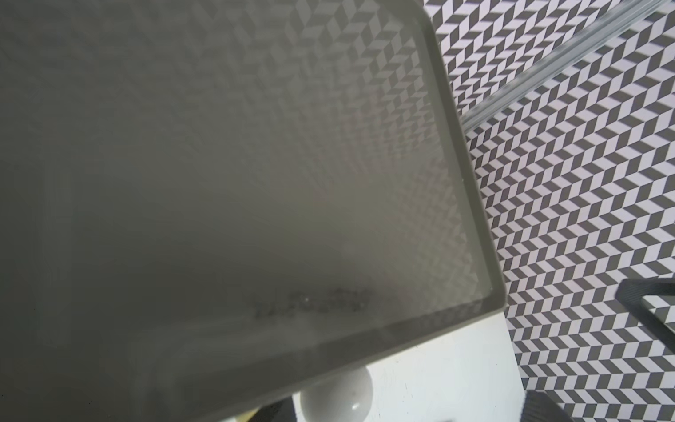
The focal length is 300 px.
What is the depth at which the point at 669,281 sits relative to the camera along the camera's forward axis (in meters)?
0.157

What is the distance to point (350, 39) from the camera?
147 mm

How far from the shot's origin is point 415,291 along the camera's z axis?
0.125 m

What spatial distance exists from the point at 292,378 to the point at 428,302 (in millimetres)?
68

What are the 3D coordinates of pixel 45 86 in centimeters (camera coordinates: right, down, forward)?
(-6.0, -2.4, 7.9)

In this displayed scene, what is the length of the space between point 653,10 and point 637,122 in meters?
0.181

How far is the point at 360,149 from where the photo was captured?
13.0cm

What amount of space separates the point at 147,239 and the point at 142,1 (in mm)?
63

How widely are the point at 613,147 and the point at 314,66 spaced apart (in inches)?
25.49

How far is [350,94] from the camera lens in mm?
137

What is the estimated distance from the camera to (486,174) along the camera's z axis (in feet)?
2.290

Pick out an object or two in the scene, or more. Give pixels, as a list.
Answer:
- white knob (337, 400)

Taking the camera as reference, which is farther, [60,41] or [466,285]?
[466,285]

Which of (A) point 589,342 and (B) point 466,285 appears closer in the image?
(B) point 466,285

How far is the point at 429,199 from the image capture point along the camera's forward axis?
0.149 meters

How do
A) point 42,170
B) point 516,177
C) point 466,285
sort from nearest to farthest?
point 42,170
point 466,285
point 516,177

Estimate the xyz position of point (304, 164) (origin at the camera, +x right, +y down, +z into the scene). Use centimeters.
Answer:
(-1.0, -1.5, 11.2)

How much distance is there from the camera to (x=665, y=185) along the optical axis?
16.78 inches
